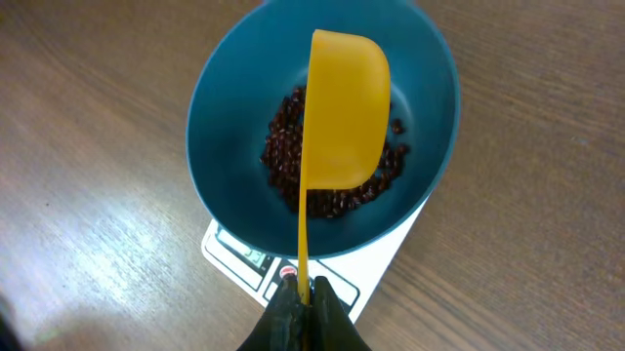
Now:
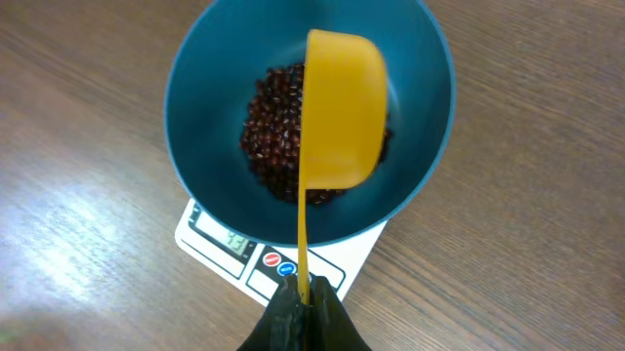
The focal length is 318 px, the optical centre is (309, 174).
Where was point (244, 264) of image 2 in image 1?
[262, 277]
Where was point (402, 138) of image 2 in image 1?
[417, 153]
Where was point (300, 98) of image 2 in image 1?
hidden
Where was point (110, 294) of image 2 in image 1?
[144, 299]
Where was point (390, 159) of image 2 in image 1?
[405, 173]
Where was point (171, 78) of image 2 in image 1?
[194, 98]
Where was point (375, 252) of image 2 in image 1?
[393, 271]
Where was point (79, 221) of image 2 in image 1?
[122, 229]
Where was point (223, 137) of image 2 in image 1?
[243, 153]
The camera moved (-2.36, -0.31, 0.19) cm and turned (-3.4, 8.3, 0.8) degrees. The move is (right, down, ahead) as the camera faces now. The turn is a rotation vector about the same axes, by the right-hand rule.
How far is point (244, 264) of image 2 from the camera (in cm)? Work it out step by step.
Same point in image 1: (262, 277)
Lens distortion: small
With the camera's turn undone = (262, 277) rotated by (3.4, -8.3, -0.8) degrees = (216, 260)
Disparity in x = 216 - 244 = -28 px
Pixels from centre = 216 - 309 = -93 px
Depth = (focal length * move right - pixels from centre * move ahead) / disparity = (318 * (-2.36) - (-93) * 0.19) / (-28) = (-750.48 - (-17.67)) / (-28) = -732.81 / (-28) = 26.2 cm
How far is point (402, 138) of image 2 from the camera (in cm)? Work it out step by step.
Same point in image 1: (417, 153)
Lens distortion: small
With the camera's turn undone = (417, 153) rotated by (3.4, -8.3, -0.8) degrees = (368, 134)
Disparity in x = 368 - 402 = -34 px
Pixels from centre = 368 - 309 = 59 px
Depth = (focal length * move right - pixels from centre * move ahead) / disparity = (318 * (-2.36) - 59 * 0.19) / (-34) = (-750.48 - 11.21) / (-34) = -761.69 / (-34) = 22.4 cm
